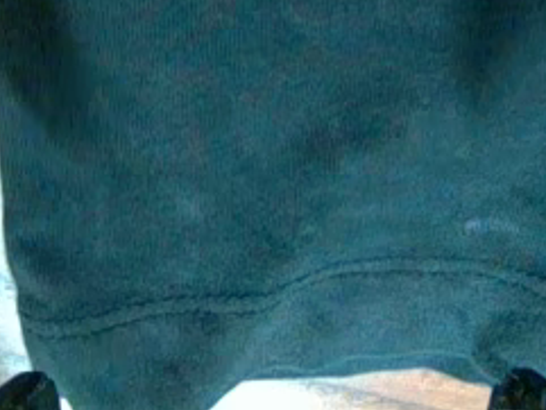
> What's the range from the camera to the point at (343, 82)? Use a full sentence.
The image puts the point at (343, 82) at a depth of 116 mm.
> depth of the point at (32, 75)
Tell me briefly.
The point at (32, 75) is at a depth of 108 mm.
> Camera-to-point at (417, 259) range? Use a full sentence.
Along the camera's viewing axis, the point at (417, 259) is 141 mm out.
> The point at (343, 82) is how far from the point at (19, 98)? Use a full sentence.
The Euclidean distance from the point at (19, 98) to the point at (343, 82) measures 50 mm.
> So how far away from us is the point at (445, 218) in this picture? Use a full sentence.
The distance between the lens and the point at (445, 218) is 135 mm.
